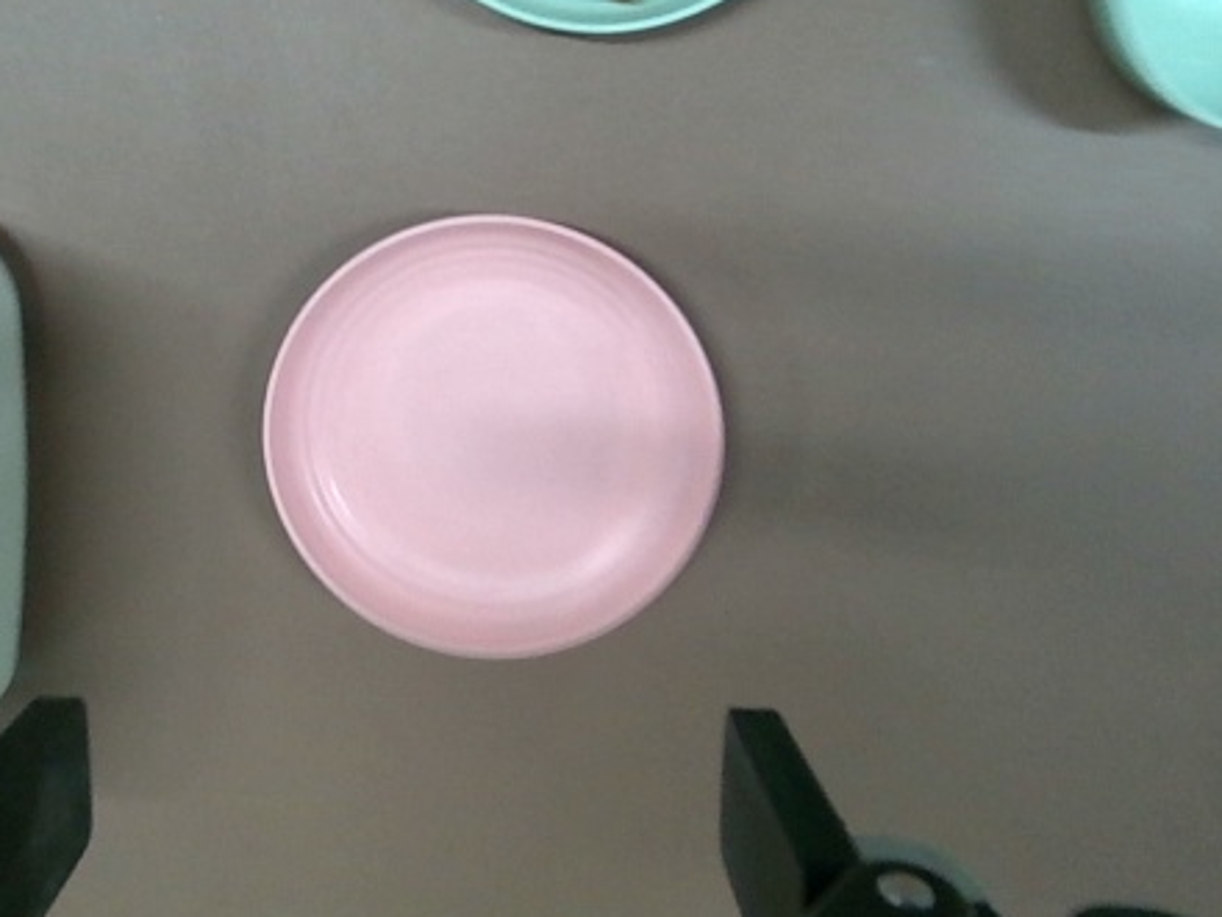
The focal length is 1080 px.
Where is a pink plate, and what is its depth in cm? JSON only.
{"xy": [495, 437], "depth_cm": 48.7}
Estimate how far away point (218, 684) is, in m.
0.523
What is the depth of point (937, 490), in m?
0.482
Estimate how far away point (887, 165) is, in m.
0.453
